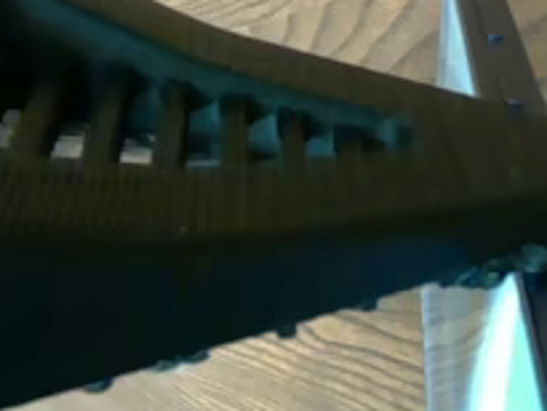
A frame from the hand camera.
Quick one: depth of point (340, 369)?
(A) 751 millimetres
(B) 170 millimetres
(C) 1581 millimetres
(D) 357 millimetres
D

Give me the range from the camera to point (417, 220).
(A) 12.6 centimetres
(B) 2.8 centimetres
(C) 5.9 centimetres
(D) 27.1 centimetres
C

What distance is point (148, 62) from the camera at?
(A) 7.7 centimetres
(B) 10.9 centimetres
A

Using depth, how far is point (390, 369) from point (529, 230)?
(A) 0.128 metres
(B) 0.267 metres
B

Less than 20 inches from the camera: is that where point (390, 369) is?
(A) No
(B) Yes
B

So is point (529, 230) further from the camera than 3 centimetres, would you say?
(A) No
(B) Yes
B

